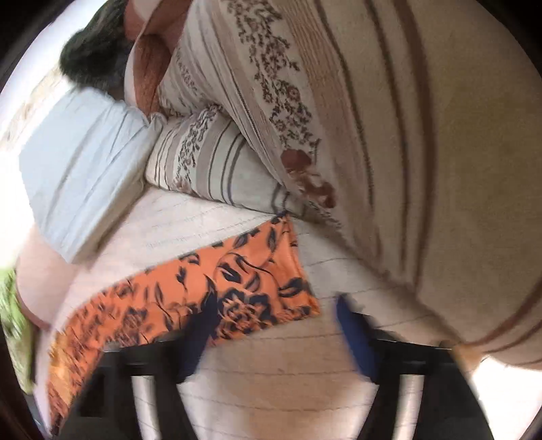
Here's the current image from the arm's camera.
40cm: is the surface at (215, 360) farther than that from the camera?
No.

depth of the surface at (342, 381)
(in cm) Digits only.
15.0

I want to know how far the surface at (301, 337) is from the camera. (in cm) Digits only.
18.3

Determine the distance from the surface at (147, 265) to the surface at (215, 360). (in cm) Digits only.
19.4

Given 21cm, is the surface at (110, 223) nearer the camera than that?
No.

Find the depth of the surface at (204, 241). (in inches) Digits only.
10.9

